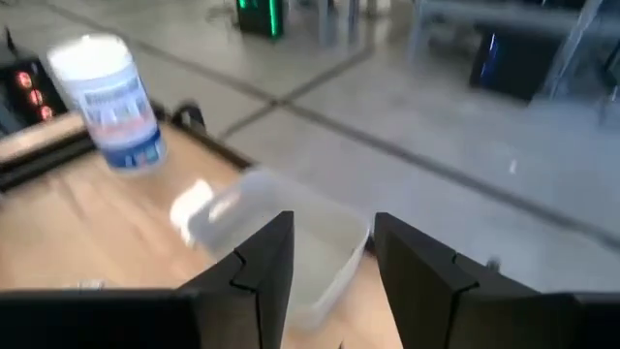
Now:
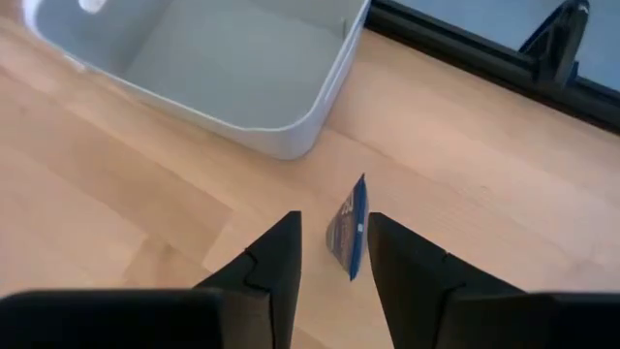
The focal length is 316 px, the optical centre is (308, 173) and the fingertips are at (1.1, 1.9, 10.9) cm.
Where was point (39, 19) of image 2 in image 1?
[190, 224]
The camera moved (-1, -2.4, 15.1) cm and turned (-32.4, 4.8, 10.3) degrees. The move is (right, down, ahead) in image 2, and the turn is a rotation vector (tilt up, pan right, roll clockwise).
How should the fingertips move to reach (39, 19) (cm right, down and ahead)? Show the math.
Match in image 1: (190, 224)
Lens distortion: small
With the camera's turn undone = (190, 224) rotated by (32.4, -4.8, -10.3) degrees = (146, 63)
Parallax in x = 146 - 39 = 107 px
Pixels from centre = 146 - 308 = -162 px
Depth = (focal length · move right - pixels from centre · move ahead) / parallax = (316 · (-1) - (-162) · 15.1) / 107 = (-316 - (-2446.2)) / 107 = 2130.2 / 107 = 19.9 cm
Right of the camera ≈ -17.2 cm
Down from the camera ≈ -9.8 cm
From the fingertips = (right, down, depth) - fingertips = (-17.2, -9.8, 19.9) - (1.1, 1.9, 10.9) = (-18.3, -11.7, 9.0) cm
Between the fingers? no
